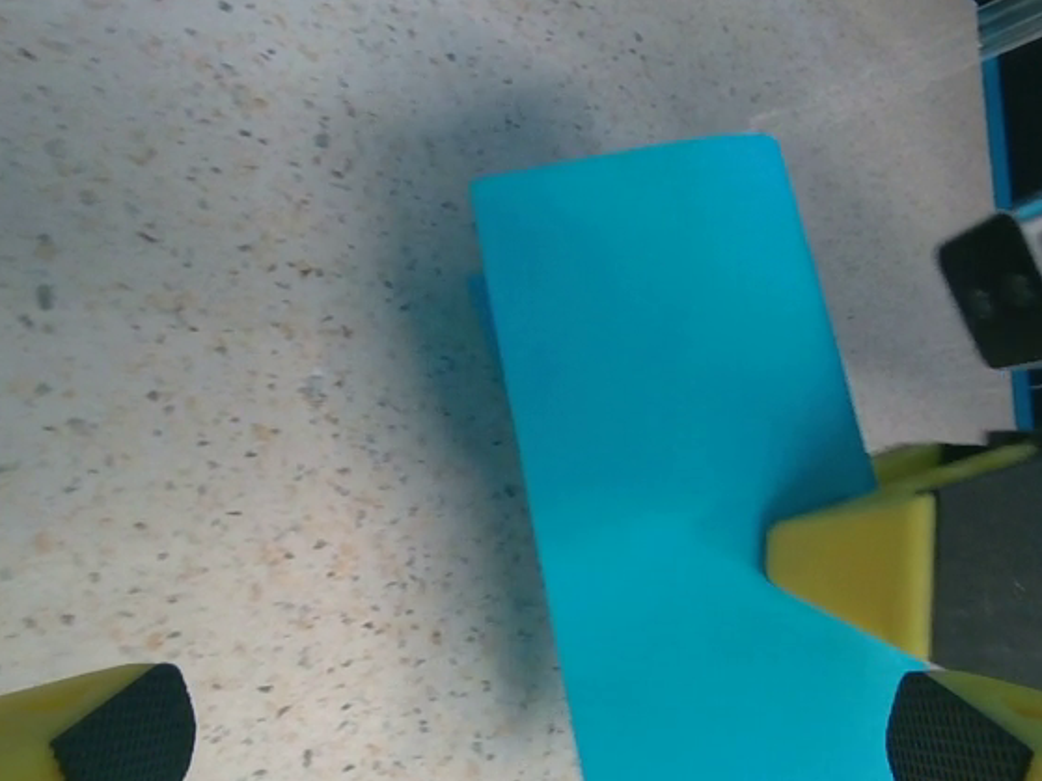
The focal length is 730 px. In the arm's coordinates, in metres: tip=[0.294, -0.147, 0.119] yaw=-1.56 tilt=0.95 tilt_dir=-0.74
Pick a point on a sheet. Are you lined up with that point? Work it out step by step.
Sheet: pixel (677, 476)
Where the gripper would land if lowered straight down: (222, 631)
Offset right in the picture ~ 0.082 m
Offset up in the picture ~ 0.038 m
Picture right, in the arm's axes = (cos(yaw), sin(yaw)) = (cos(-1.56), sin(-1.56)) = (0.011, -1.000)
Picture up, in the arm's axes = (-sin(yaw), cos(yaw)) = (1.000, 0.011)
Move = offset right * picture right + offset up * picture up = 0.082 * (0.011, -1.000) + 0.038 * (1.000, 0.011) = (0.039, -0.082) m
Goal = tip + move = (0.294, -0.147) + (0.039, -0.082) = (0.333, -0.229) m
Distance to move = sqrt(0.039**2 + (-0.082)**2) = 0.091 m
Lined up (within 0.02 m)? 0.091 >= 0.02, so no
